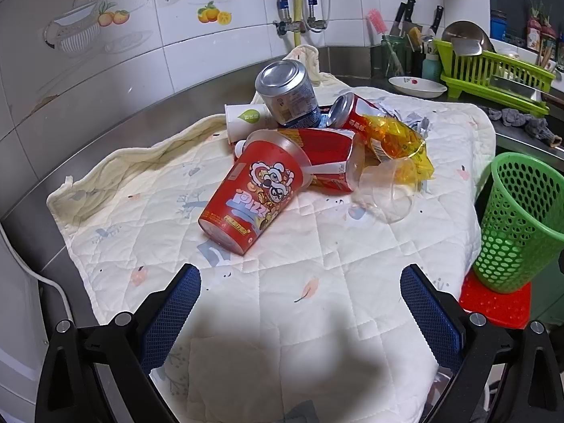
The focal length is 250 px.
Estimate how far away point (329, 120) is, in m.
0.312
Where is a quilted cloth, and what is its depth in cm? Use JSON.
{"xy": [302, 352], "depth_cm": 16.3}
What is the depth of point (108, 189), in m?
0.331
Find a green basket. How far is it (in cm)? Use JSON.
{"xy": [464, 74], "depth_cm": 55.6}
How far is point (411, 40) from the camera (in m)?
0.749
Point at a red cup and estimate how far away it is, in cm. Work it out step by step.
Pixel: (270, 171)
Endpoints: (227, 175), (282, 209)
Size in the image = sqrt((282 - 227)^2 + (209 - 175)^2) = 65 px
Physical size ≈ 6.6 cm
Depth = focal length * physical size / size in the image = 250 * 6.6 / 65 = 25.4 cm
